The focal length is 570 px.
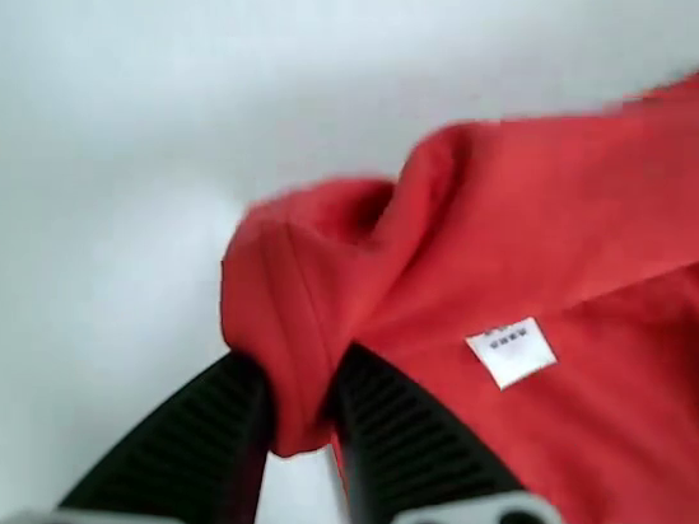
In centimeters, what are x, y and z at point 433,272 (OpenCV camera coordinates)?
(2.3, 0.3, 15.7)

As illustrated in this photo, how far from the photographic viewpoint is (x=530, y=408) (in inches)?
8.18

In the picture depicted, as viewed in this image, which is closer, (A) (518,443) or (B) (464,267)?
(B) (464,267)

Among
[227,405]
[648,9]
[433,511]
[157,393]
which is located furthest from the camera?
[157,393]

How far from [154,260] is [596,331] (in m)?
0.169

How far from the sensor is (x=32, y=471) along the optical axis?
0.255 m

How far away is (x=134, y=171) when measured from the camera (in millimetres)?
222

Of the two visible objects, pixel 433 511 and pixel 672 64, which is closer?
pixel 433 511

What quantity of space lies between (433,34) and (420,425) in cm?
15.1

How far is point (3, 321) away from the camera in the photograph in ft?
0.791

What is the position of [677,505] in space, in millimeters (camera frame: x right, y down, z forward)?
(119, 88, 211)

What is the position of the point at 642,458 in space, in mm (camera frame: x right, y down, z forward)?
(105, 70, 209)

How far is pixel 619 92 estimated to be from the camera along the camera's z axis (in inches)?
7.91

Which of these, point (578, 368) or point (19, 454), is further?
point (19, 454)

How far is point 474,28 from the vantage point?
201 millimetres

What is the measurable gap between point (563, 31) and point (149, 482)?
190 mm

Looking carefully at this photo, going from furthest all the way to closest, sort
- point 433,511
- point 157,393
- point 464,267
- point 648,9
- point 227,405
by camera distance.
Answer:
point 157,393, point 648,9, point 464,267, point 227,405, point 433,511

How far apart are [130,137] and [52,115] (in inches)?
1.25

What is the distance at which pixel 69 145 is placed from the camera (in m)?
0.222

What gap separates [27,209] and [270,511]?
0.161 m

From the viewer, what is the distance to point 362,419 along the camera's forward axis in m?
0.102

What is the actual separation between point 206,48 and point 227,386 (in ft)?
0.480

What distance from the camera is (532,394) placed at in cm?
20.7
